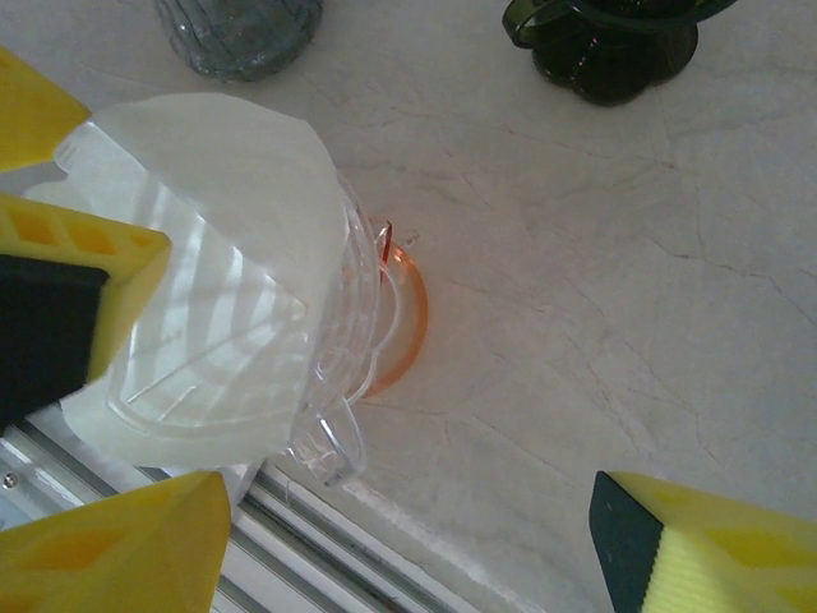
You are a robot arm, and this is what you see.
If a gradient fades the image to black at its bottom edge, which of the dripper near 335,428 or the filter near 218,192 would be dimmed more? The dripper
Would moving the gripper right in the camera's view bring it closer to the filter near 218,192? No
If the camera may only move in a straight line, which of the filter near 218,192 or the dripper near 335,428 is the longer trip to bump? The dripper
